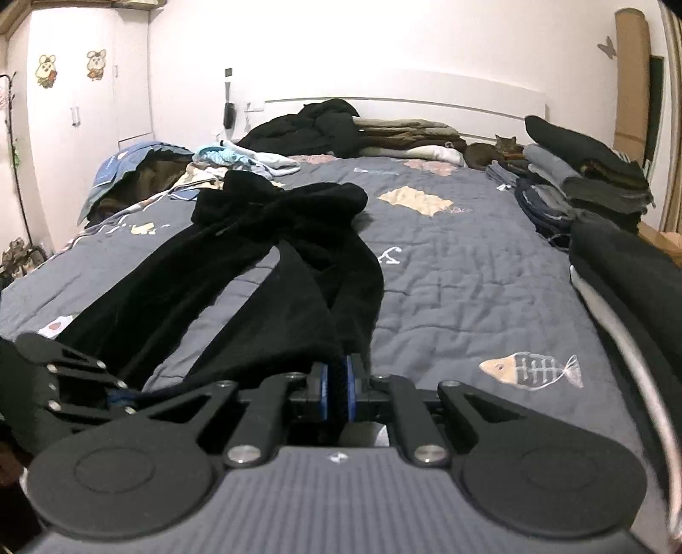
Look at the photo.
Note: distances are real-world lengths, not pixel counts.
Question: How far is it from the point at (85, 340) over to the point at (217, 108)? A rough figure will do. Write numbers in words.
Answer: Two hundred fourteen centimetres.

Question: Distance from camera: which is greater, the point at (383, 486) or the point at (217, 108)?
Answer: The point at (217, 108).

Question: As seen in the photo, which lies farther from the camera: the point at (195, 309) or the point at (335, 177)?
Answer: The point at (335, 177).

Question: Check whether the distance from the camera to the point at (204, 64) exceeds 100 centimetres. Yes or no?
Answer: Yes.

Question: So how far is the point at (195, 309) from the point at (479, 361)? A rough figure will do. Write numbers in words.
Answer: Thirty-eight centimetres.

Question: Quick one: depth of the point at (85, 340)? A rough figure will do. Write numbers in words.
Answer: Thirty-three centimetres.

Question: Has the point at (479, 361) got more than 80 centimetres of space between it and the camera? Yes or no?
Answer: No.

